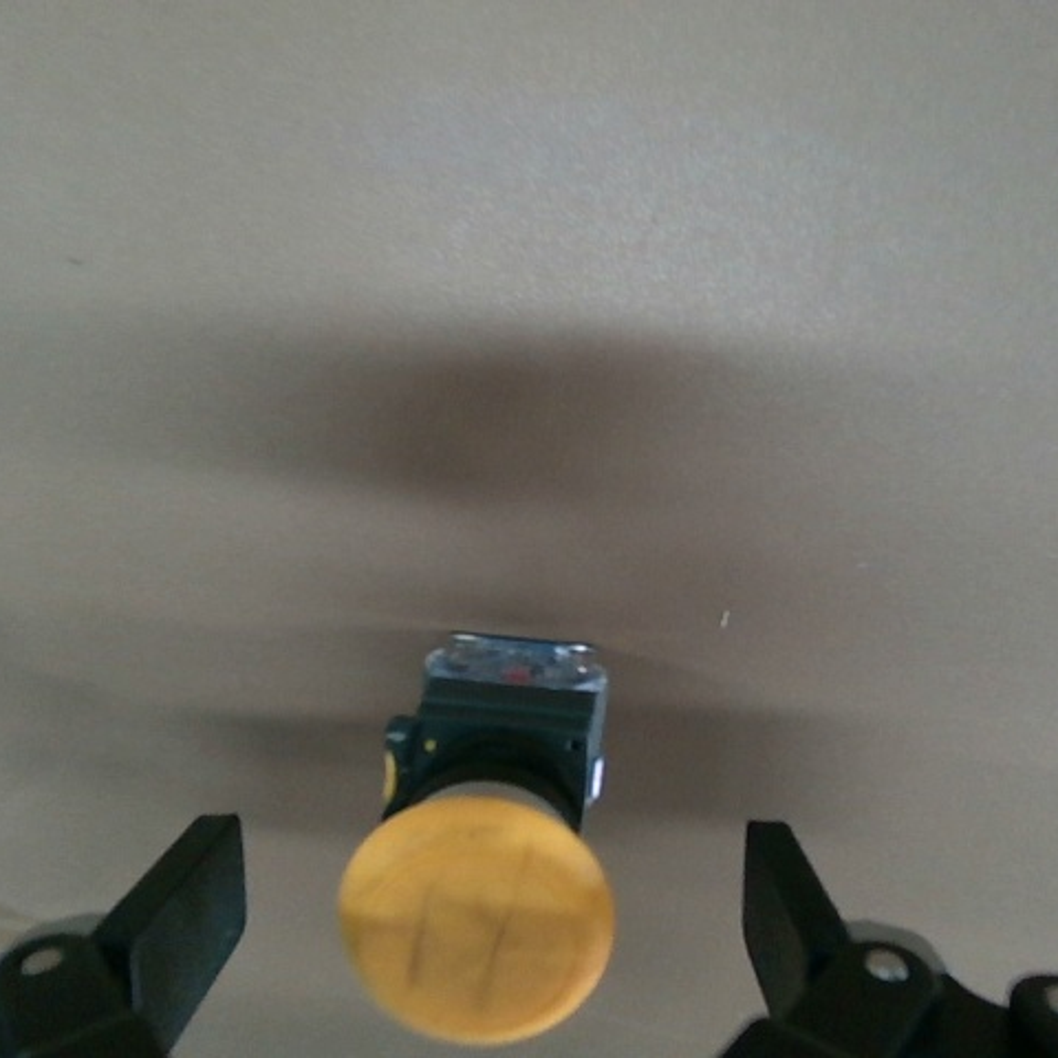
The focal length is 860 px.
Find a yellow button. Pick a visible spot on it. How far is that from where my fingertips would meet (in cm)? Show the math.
Where the fingertips would meet: at (502, 843), depth ≈ 16.4 cm
Yellow button: at (472, 898), depth ≈ 11.3 cm
Forward = object depth − fingertip depth = 11.3 − 16.4 = -5.1 cm
Right of the fingertips ≈ -0.1 cm
Down from the fingertips ≈ -1.1 cm
Straight-line distance = √(forward² + right² + down²) = √((-5.1)² + (-0.1)² + (-1.1)²) = 5.2 cm
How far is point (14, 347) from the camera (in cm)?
17.1
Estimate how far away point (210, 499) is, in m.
0.18
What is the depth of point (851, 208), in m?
0.16
